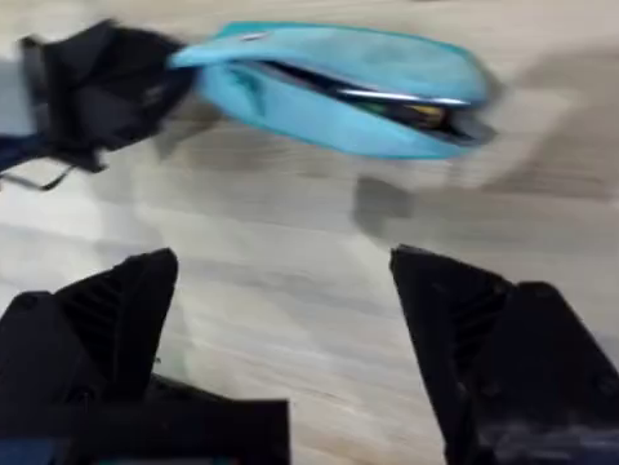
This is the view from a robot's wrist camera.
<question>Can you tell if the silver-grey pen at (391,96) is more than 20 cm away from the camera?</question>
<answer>yes</answer>
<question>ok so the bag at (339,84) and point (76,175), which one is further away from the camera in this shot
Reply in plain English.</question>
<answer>Of the bag at (339,84) and point (76,175), the one sitting further away is point (76,175).</answer>
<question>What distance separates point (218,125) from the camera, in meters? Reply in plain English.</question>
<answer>The estimated depth of point (218,125) from the camera is 0.434 m.</answer>
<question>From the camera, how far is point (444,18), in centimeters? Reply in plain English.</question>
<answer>The distance between the lens and point (444,18) is 34.3 cm.</answer>
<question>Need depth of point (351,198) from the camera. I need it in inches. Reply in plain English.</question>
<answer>The estimated depth of point (351,198) from the camera is 15.7 in.</answer>
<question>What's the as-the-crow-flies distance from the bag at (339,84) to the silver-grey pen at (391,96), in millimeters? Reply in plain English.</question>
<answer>Straight-line distance, the bag at (339,84) to the silver-grey pen at (391,96): 35 mm.</answer>
